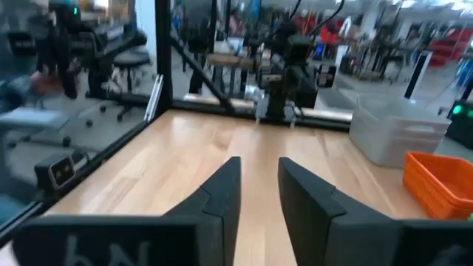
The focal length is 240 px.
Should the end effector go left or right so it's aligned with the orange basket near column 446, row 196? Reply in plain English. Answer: With respect to the fingers, the orange basket near column 446, row 196 is located on the right.
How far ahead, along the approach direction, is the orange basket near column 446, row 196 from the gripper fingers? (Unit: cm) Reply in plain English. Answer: The axial distance from the jaws to the orange basket near column 446, row 196 is 23.2 centimetres.
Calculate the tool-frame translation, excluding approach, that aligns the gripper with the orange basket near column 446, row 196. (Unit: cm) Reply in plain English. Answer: In gripper coordinates, pointing the fingers straight at the orange basket near column 446, row 196 calls for a shift of 33.3 centimetres right and 17.7 centimetres down.
